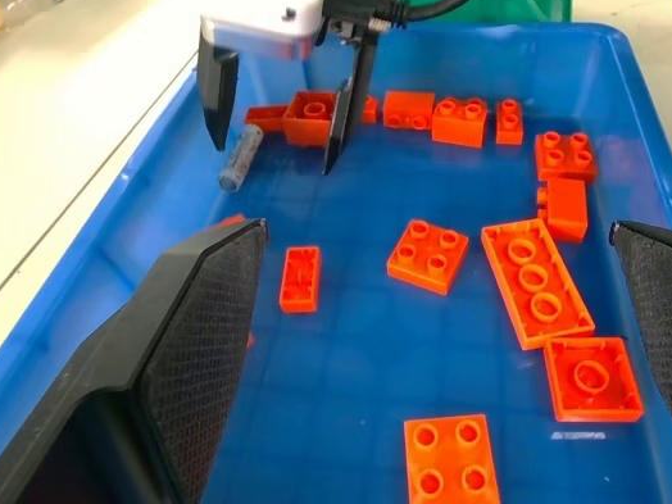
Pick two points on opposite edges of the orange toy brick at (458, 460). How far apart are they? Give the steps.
True size ≈ 2.9 cm
Edges: (407, 465), (491, 458)
Size in pixels = √((491 − 407)² + (465 − 458)²) = 84 px
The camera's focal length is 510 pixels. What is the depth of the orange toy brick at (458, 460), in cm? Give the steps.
Distance = focal length × true size ÷ size in pixels = 510 × 2.9 ÷ 84 = 17.6 cm
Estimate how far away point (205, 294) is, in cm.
7.2
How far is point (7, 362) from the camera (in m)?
0.160
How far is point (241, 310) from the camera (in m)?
0.087
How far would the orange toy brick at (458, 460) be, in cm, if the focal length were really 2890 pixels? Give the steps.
Distance = focal length × true size ÷ size in pixels = 2890 × 2.9 ÷ 84 = 99.8 cm
